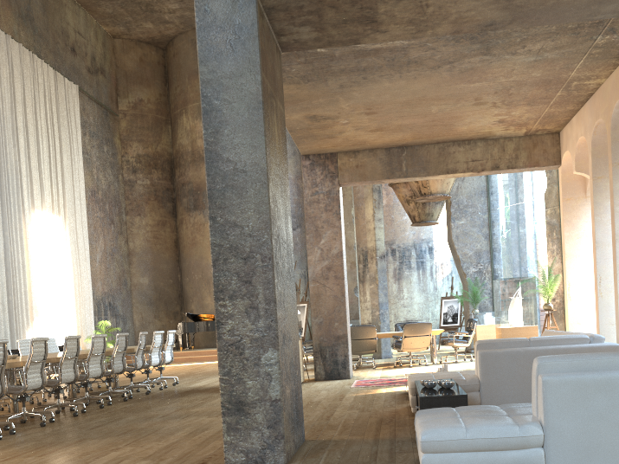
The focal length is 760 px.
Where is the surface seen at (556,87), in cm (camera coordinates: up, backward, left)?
(184, -1029, -319)

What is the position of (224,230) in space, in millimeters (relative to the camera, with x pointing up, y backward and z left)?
(4, -5420, 597)

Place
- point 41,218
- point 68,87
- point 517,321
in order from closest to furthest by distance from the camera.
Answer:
point 41,218 → point 68,87 → point 517,321

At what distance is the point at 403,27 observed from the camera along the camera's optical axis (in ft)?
20.7

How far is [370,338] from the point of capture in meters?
15.0

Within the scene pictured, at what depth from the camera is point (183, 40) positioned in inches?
1120

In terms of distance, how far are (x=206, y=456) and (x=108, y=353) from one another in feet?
19.6

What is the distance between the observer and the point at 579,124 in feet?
37.9

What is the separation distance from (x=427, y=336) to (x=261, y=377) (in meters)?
10.1

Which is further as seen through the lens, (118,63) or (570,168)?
(118,63)

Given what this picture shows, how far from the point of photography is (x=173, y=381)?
1503 cm

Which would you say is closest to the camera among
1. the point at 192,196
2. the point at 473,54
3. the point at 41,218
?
the point at 473,54

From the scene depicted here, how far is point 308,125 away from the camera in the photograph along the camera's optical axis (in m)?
11.4

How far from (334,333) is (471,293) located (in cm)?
661

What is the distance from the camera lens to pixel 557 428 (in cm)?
411

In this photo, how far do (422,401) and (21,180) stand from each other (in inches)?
646

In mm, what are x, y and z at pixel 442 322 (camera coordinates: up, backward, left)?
(-2617, -21992, -3875)

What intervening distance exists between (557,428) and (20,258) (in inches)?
682

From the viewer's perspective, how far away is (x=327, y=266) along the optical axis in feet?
42.8

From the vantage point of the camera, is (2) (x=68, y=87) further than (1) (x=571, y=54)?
Yes

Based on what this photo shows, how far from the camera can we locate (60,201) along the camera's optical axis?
21909 millimetres

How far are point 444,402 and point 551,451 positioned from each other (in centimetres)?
169

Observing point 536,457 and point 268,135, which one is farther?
point 268,135
